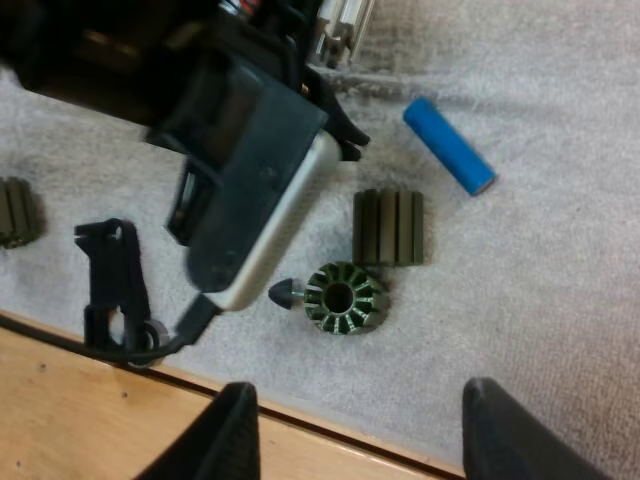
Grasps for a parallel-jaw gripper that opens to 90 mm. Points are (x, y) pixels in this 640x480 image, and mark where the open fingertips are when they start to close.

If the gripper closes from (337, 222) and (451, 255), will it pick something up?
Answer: Yes

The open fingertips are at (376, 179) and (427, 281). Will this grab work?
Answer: Yes

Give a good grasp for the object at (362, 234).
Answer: [[306, 277], [439, 250]]

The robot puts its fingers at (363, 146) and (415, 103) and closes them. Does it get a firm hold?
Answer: No

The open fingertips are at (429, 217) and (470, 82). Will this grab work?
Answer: No

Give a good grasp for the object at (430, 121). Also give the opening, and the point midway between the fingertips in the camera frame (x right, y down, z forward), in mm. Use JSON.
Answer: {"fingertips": [[421, 170], [475, 125]], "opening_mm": 40, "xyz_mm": [70, -59, 356]}

